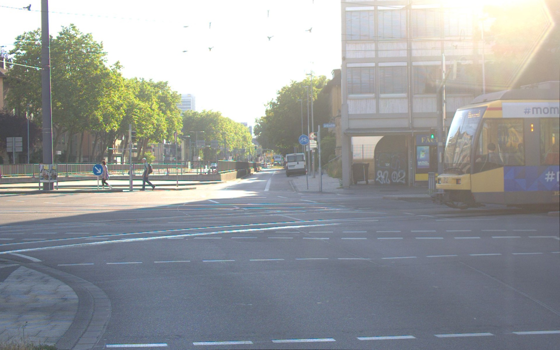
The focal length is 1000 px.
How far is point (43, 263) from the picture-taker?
48.5ft

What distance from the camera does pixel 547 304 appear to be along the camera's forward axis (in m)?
10.6

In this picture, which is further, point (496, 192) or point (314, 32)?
point (314, 32)

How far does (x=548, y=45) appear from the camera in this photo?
4828cm

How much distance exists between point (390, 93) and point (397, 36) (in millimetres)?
3091

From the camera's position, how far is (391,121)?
5516 centimetres

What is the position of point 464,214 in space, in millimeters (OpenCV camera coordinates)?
(4819, 1110, 25869)

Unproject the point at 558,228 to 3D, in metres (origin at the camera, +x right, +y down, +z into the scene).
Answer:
(5.78, 1.17, 20.57)

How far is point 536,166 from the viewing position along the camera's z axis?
2600 centimetres

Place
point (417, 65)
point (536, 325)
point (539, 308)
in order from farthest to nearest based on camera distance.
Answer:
point (417, 65) > point (539, 308) > point (536, 325)

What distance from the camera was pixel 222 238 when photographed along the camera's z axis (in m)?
19.1

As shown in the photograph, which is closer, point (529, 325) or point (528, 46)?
point (529, 325)

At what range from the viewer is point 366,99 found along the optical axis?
181 ft

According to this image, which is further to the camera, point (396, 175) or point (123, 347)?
point (396, 175)

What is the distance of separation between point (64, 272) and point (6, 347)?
658cm

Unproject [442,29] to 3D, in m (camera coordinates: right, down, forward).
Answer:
(8.99, -7.71, 54.70)

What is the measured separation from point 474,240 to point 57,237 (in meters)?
8.14

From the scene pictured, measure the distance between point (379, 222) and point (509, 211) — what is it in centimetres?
483

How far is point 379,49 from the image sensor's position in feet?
181

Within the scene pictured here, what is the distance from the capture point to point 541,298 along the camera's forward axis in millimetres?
11010

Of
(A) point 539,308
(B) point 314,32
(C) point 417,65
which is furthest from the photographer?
(C) point 417,65

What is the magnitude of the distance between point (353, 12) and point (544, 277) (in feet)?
143

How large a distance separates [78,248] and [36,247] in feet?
2.66
